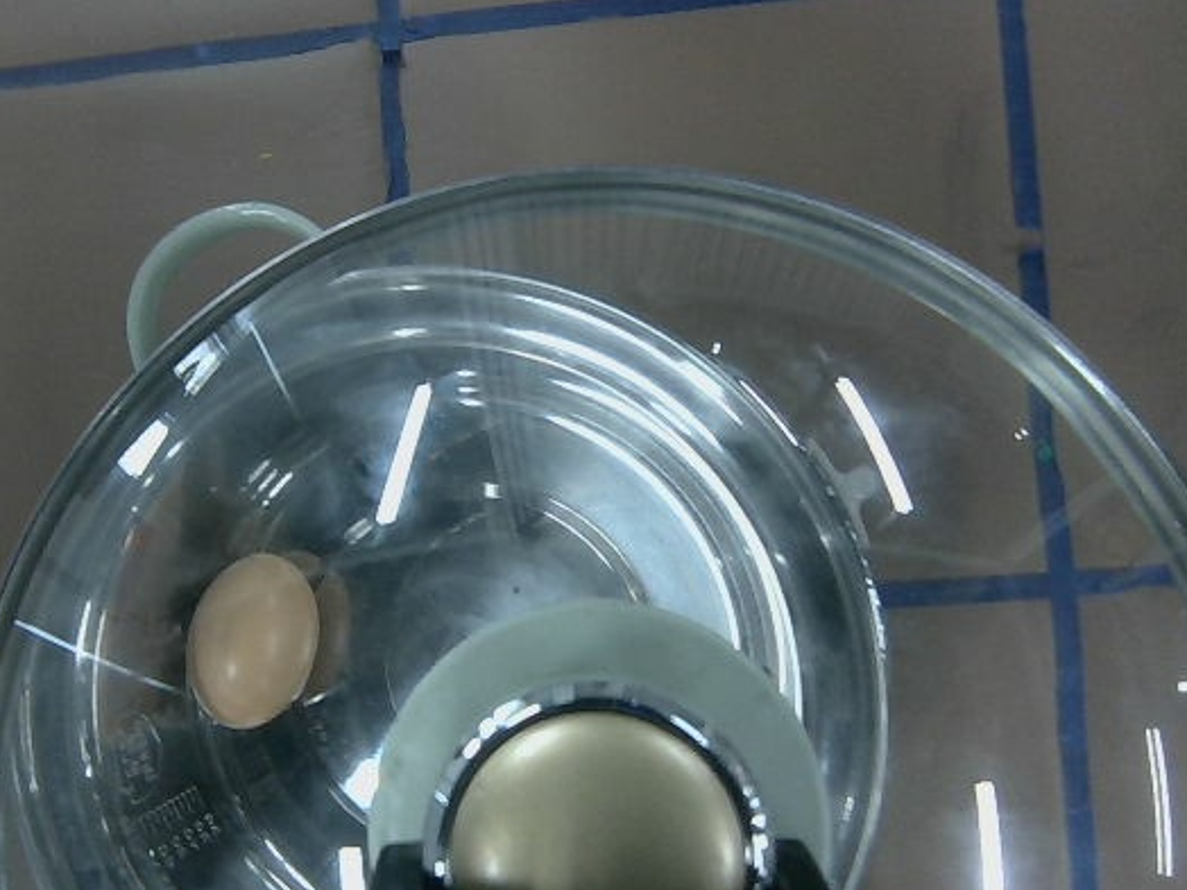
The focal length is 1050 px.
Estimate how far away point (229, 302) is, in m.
0.207
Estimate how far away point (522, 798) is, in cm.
14.2
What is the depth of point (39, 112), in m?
0.433
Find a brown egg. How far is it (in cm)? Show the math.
Location: (259, 623)
Edge pixels: (238, 728), (266, 556)
Apparent span = √((266 - 238)² + (728 - 556)²) = 174 px
Real span ≈ 4.3 cm
Depth = focal length × real span / apparent span = 1050 × 4.3 / 174 = 25.9 cm
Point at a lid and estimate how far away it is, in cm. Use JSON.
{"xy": [726, 406], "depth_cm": 23.8}
